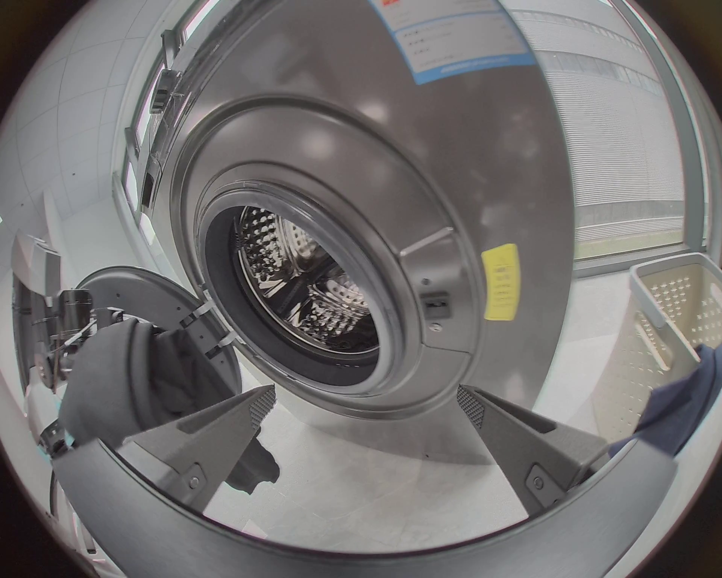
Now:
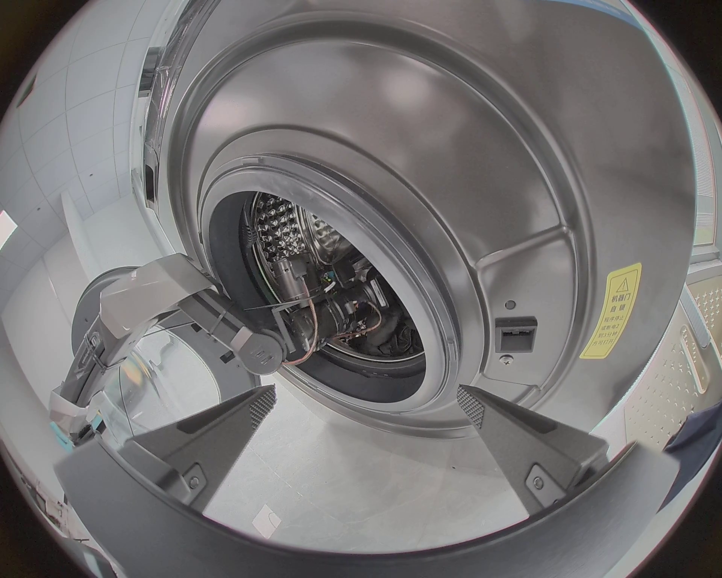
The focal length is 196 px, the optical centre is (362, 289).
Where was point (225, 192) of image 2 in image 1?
[227, 205]
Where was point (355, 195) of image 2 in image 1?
[322, 213]
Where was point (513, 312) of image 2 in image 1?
[429, 287]
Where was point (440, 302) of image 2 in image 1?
[379, 282]
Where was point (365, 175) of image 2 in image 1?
[328, 200]
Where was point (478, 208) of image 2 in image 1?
[394, 219]
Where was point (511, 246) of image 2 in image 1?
[417, 241]
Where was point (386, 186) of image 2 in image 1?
[341, 207]
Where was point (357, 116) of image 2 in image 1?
[323, 164]
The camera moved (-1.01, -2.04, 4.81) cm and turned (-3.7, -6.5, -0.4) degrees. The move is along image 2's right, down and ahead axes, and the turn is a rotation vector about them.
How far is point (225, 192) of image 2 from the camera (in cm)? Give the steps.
In image 1: (227, 205)
Lens distortion: too large to triangulate
Depth ≈ 11.8 cm
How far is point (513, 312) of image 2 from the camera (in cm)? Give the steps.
In image 1: (429, 287)
Lens distortion: too large to triangulate
Depth ≈ 8.0 cm
